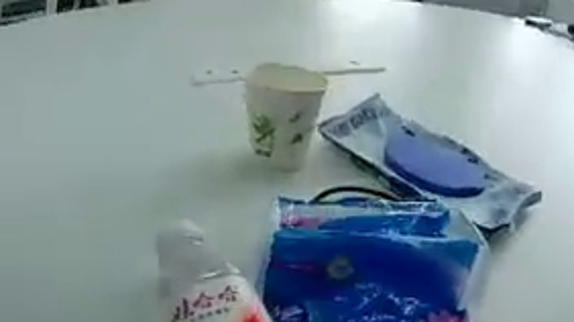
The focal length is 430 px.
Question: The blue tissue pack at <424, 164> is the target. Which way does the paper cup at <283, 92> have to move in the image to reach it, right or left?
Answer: Right

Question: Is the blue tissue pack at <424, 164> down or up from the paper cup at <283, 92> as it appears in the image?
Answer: Down

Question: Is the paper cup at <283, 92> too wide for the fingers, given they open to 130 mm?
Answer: No

